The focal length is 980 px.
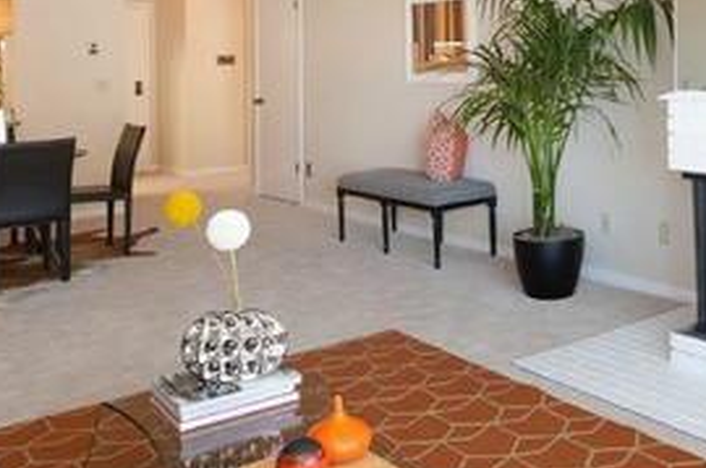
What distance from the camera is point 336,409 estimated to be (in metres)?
2.41

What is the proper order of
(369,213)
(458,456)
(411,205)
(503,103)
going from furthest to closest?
1. (369,213)
2. (411,205)
3. (503,103)
4. (458,456)

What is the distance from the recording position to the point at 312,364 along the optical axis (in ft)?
14.2

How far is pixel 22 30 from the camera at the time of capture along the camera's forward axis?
870cm

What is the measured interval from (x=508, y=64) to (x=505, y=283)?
4.27 feet

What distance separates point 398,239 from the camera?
24.0 ft

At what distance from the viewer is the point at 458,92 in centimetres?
686

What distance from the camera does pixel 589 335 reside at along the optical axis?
4.56 metres

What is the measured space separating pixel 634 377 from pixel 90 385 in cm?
226

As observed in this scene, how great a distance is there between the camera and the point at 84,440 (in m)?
3.57

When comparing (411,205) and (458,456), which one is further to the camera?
(411,205)

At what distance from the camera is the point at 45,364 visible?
15.0 feet

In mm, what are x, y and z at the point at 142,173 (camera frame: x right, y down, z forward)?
(-2437, -709, 11951)

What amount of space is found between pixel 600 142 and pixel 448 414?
262 centimetres

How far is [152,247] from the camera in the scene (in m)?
7.27

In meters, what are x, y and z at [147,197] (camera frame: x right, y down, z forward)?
(-2.02, -0.37, 10.17)

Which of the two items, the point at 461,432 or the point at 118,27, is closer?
the point at 461,432

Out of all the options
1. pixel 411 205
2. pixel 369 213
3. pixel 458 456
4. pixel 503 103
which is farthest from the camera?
pixel 369 213

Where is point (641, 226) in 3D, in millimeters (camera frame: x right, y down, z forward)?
(1653, -45, 5412)

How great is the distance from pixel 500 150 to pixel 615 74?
1352 millimetres

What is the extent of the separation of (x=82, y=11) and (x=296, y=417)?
7.11 meters

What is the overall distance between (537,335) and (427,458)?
1.54 meters

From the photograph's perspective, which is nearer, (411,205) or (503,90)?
(503,90)
